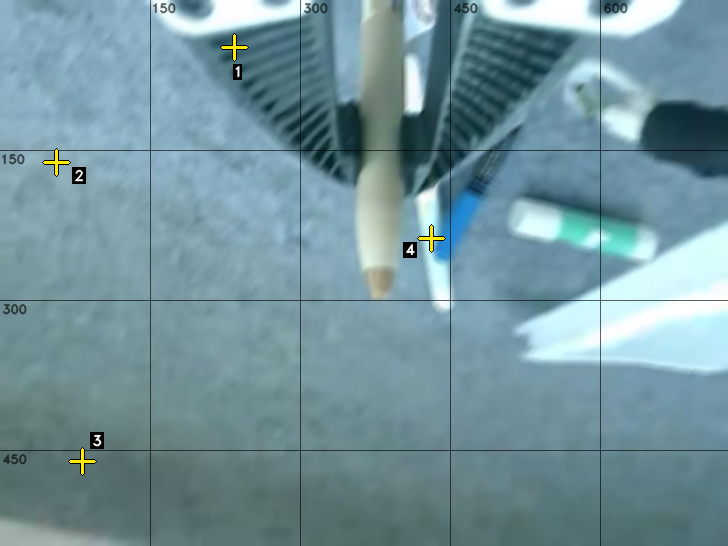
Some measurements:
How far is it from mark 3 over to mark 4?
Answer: 275 mm
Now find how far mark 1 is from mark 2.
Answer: 228 mm
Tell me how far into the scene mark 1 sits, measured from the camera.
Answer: 85 mm
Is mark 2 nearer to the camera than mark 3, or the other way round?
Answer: mark 2
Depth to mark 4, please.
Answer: 296 mm
